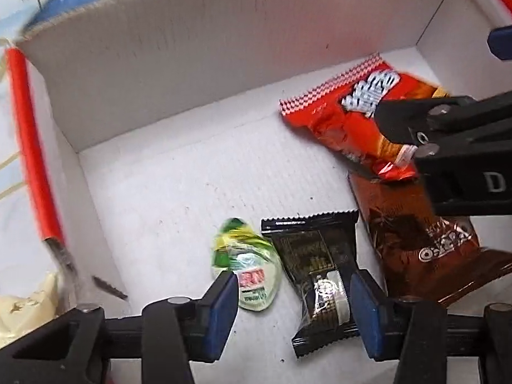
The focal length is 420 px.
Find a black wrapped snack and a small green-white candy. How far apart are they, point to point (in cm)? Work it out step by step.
Black wrapped snack: pixel (322, 272), depth ≈ 21.3 cm
Small green-white candy: pixel (250, 267), depth ≈ 22.0 cm
Offset in the image plane ≈ 3.8 cm
Depth offset = 22.0 - 21.3 = 0.7 cm
Straight-line distance = √(offset in the image plane² + depth offset²) = √(3.8² + 0.7²) = 3.9 cm
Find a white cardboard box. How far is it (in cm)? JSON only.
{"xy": [188, 44], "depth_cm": 21.1}
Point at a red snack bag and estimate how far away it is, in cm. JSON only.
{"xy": [350, 117], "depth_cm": 24.5}
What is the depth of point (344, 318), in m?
0.207
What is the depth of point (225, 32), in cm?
21.6
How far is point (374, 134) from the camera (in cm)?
23.5
